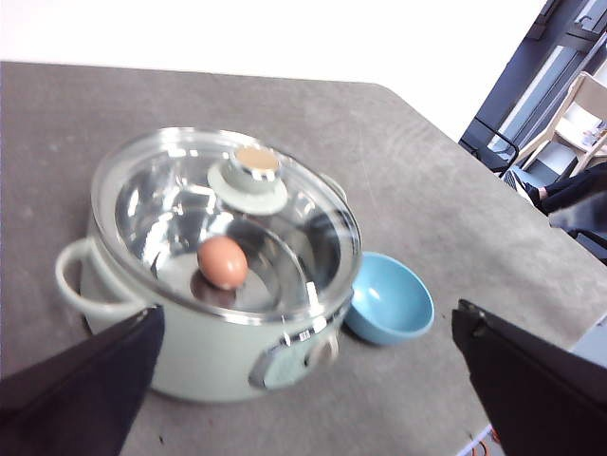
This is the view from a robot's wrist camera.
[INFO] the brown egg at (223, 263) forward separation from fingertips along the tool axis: 257 mm
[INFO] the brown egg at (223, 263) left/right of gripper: Left
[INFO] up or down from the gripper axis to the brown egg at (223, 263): Down
